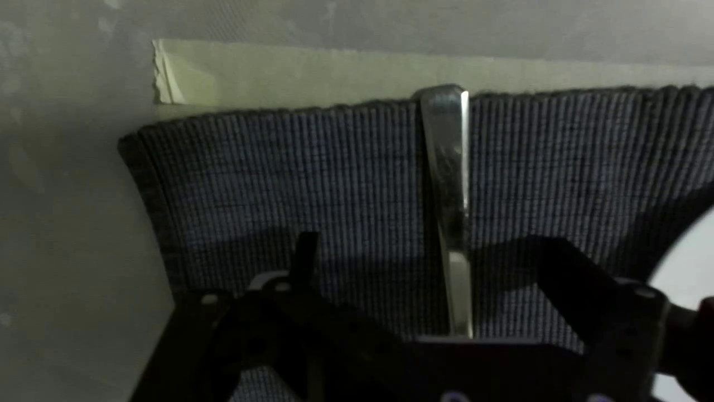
(1) Need depth of point (164, 27) from the camera.
Solution: ~15.1cm
(2) Need depth of the fork @ (447, 168) from the camera.
Solution: ~15.3cm
(3) Need depth of point (418, 220) from the camera.
Solution: ~16.4cm
(4) Need depth of point (570, 345) from the camera.
Solution: ~17.4cm
(5) Need depth of point (216, 17) from the camera.
Solution: ~14.8cm
(6) Need depth of point (607, 41) from the camera.
Solution: ~13.7cm
(7) Can you tell how far point (264, 197) is from the camera?
Solution: ~16.7cm
(8) Point (621, 72) is less than 30cm from camera, true? (Y/N)
Solution: Y
